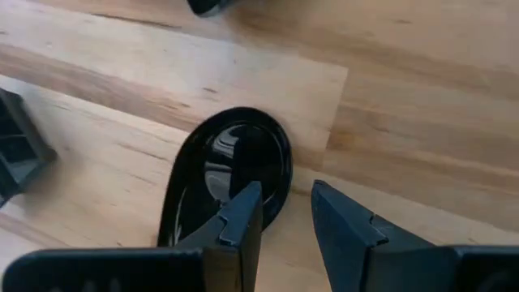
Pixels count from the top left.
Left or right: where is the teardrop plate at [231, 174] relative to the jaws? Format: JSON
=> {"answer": "left"}
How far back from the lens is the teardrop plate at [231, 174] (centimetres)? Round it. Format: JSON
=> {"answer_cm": 12}
